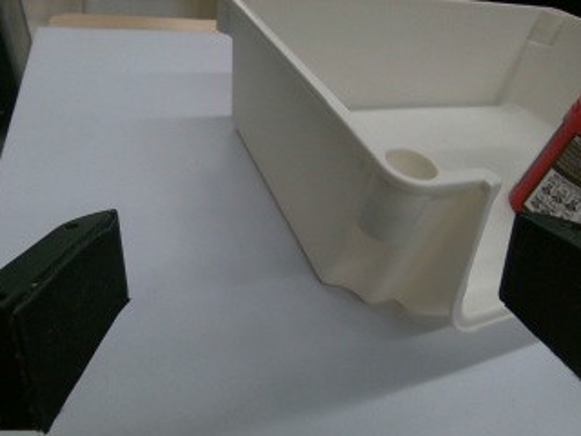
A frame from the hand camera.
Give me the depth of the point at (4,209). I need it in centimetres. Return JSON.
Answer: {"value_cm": 18.5}
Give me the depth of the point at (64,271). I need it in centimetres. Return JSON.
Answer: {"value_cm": 6.7}
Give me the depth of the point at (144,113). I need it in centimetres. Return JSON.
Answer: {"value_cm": 26.5}
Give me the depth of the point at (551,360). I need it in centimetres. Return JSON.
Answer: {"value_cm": 17.5}
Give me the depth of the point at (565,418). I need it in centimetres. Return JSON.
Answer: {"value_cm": 15.8}
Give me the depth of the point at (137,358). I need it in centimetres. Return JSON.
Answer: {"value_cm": 14.5}
